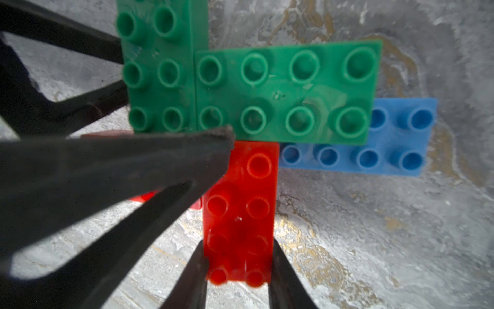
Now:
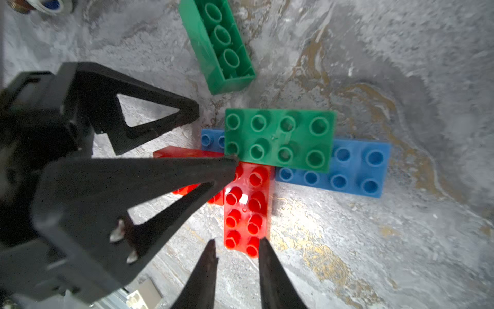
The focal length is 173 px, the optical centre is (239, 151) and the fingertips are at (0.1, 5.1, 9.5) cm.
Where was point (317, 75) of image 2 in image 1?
[318, 21]
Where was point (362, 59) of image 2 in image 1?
[379, 0]
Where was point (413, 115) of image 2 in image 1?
[436, 78]
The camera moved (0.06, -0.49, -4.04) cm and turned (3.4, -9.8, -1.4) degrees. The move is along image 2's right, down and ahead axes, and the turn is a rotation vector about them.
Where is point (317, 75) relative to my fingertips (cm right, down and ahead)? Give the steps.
Same point in image 1: (318, 21)
Lens distortion: small
With the camera's turn undone = (318, 21) rotated by (-3.4, 9.8, 1.4) degrees = (356, 27)
Disparity in y = 27 − 75 = -48 px
Pixels from centre = 27 − 151 = -124 px
Depth = (focal length × move down − pixels from centre × move ahead) ÷ disparity = (173 × (-0.49) − (-124) × (-4.04)) ÷ (-48) = (-84.77 − 500.96) ÷ (-48) = -585.73 ÷ (-48) = 12.2 cm
Right of the camera ≈ 5.5 cm
Down from the camera ≈ -5.0 cm
Offset = (right, down, depth) − fingertips = (5.5, -5.0, 12.2) − (0.1, 5.1, 9.5) = (5.4, -10.1, 2.7) cm
Between the fingers? no
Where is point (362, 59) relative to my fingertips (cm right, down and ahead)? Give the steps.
Same point in image 1: (379, 0)
Lens distortion: small
With the camera's turn undone = (379, 0) rotated by (-3.4, 9.8, 1.4) degrees = (431, -3)
Disparity in x = 431 − 362 = 69 px
Pixels from centre = 431 − 239 = 192 px
Depth = (focal length × move right − pixels from centre × move ahead) ÷ disparity = (173 × 0.06 − 192 × (-4.04)) ÷ 69 = (10.38 − (-775.68)) ÷ 69 = 786.06 ÷ 69 = 11.4 cm
Right of the camera ≈ 8.1 cm
Down from the camera ≈ -5.6 cm
Offset = (right, down, depth) − fingertips = (8.1, -5.6, 11.4) − (0.1, 5.1, 9.5) = (8.0, -10.7, 1.9) cm
Between the fingers? no
